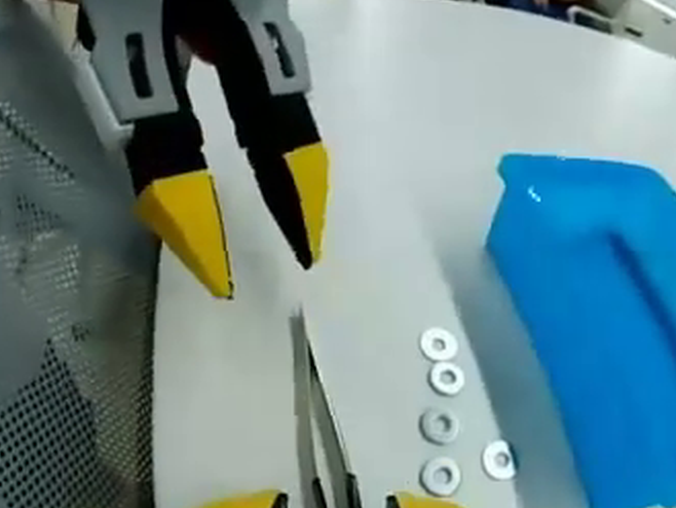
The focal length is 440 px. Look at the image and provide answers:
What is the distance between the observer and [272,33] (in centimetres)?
15.9

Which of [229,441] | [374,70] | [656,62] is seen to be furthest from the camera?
[656,62]

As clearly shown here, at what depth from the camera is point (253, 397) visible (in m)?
0.160

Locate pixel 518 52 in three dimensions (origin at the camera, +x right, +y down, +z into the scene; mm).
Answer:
(224, -255, 467)

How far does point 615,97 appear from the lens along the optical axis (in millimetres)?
420

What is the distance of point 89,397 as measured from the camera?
0.504 ft

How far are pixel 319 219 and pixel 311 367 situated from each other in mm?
60

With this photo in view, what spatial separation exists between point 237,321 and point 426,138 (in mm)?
189

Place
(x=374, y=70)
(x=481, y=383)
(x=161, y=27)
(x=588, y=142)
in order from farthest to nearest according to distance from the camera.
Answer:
(x=374, y=70), (x=588, y=142), (x=481, y=383), (x=161, y=27)

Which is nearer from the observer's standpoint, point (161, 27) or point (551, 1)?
point (161, 27)

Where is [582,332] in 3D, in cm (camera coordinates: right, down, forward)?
(9.4, 2.8, 14.5)

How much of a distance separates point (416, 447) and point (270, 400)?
59mm

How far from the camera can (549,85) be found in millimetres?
403

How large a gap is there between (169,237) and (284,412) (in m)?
0.078

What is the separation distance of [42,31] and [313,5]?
0.439m

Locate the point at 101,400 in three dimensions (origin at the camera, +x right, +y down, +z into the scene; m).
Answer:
(-0.101, 0.061, 0.158)

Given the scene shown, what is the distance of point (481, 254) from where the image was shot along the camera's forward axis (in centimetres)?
22.1

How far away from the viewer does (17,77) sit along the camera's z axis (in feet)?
0.509

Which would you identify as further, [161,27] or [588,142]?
[588,142]

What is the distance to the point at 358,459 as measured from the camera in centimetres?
14.6

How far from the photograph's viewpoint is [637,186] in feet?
0.697

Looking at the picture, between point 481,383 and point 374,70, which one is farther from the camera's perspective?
point 374,70

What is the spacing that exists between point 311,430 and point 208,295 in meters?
0.079
